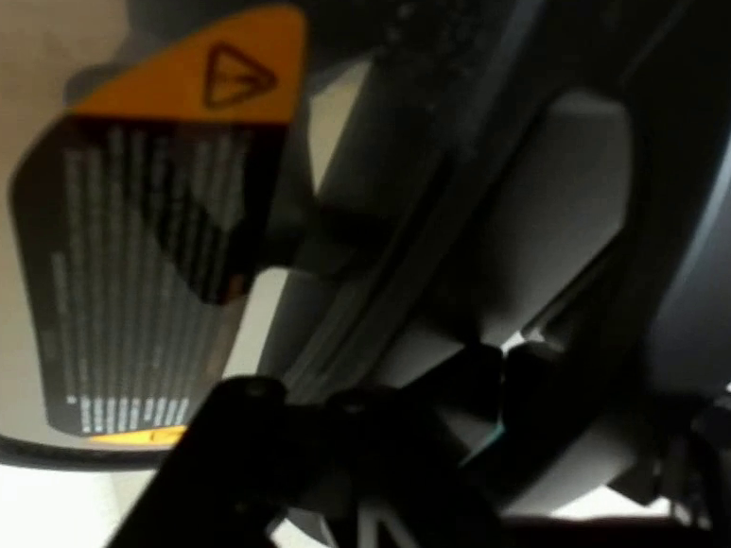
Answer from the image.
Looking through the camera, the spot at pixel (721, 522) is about 88 mm away.
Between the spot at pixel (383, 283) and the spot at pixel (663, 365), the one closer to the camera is the spot at pixel (663, 365).
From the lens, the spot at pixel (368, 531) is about 96 mm away.
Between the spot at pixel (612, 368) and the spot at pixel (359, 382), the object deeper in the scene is the spot at pixel (359, 382).
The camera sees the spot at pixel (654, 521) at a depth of 98 mm.
